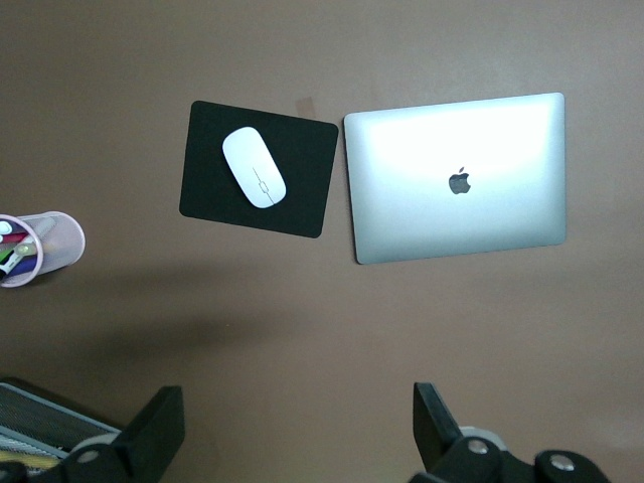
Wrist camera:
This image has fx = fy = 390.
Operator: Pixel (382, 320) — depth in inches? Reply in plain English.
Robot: Relative to the camera, pixel (382, 320) sits at a depth of 22.9 inches.
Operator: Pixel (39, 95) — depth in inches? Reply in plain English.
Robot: Relative to the camera, pixel (39, 95) sits at a depth of 20.9 inches.
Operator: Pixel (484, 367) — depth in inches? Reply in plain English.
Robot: Relative to the camera, pixel (484, 367) sits at a depth of 23.4 inches.
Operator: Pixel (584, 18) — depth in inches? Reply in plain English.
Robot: Relative to the camera, pixel (584, 18) sits at a depth of 20.2 inches.
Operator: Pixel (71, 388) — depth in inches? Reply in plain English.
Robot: Relative to the camera, pixel (71, 388) sits at a depth of 23.7 inches.
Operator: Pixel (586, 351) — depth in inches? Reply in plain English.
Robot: Relative to the camera, pixel (586, 351) sits at a depth of 23.2 inches.
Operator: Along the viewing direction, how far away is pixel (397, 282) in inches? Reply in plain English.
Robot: From the viewpoint of this photo, pixel (397, 282) is 22.6 inches away.
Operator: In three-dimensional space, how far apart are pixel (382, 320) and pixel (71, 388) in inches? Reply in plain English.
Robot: Taking depth into account, pixel (382, 320) and pixel (71, 388) are 19.4 inches apart.
